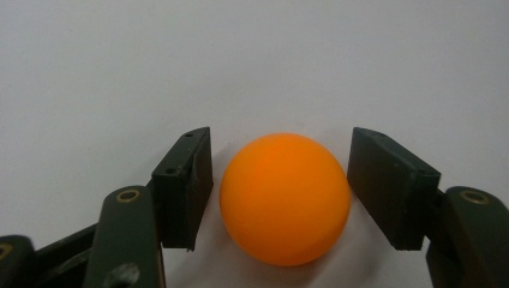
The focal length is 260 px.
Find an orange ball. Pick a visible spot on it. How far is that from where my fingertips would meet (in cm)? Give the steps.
Where the fingertips would meet: pixel (277, 148), depth ≈ 11.2 cm
Orange ball: pixel (285, 198), depth ≈ 7.0 cm
Ahead = object depth - fingertip depth = 7.0 - 11.2 = -4.2 cm
Right of the fingertips ≈ -0.2 cm
Down from the fingertips ≈ 1.3 cm
Straight-line distance = √(ahead² + right² + down²) = √((-4.2)² + (-0.2)² + 1.3²) = 4.4 cm
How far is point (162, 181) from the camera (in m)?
0.065
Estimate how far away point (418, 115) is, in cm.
12.4
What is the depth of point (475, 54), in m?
0.144
